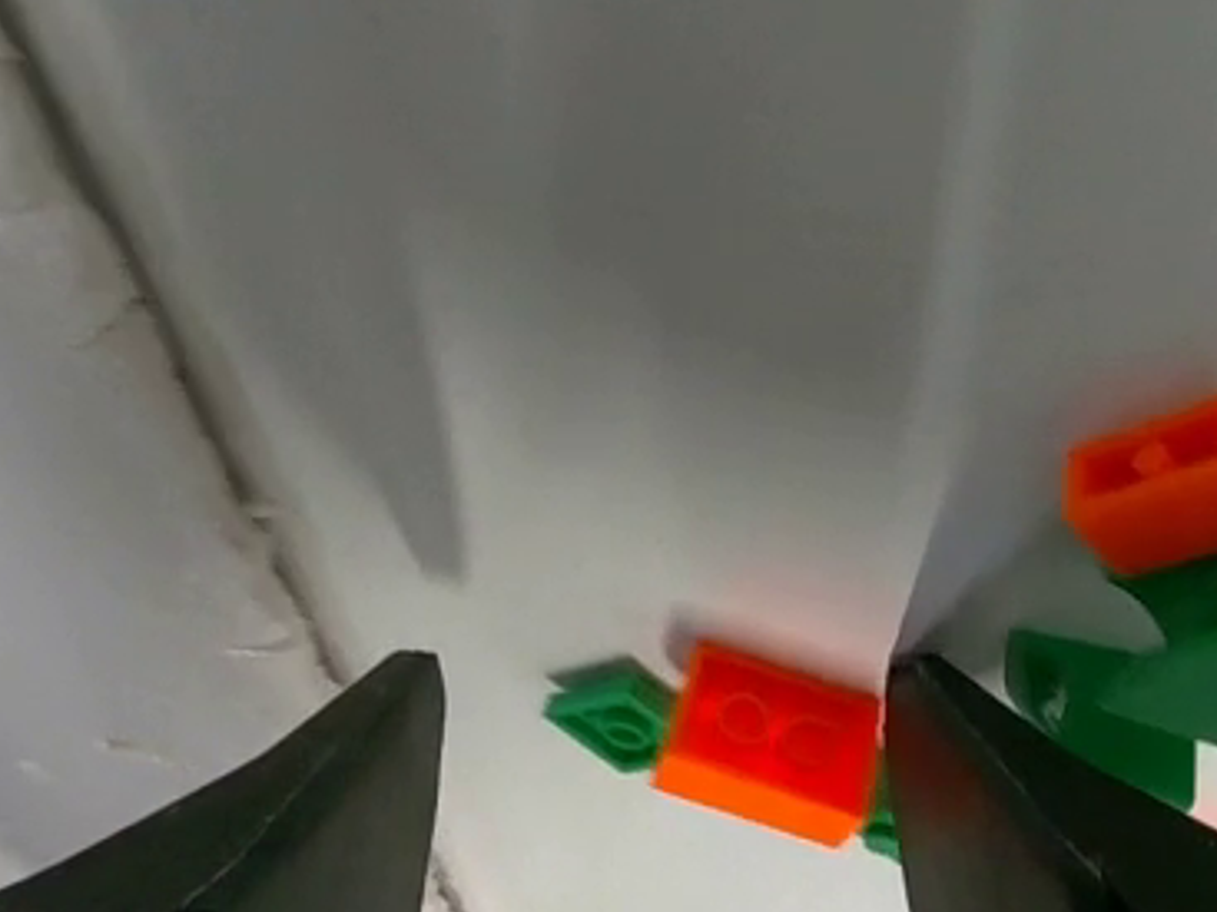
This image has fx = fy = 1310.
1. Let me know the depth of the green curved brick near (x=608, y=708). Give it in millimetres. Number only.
166
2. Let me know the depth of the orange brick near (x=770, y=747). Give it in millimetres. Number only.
150
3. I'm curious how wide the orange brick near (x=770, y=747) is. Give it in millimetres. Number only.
24
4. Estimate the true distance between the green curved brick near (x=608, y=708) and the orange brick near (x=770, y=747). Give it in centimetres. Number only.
2.5
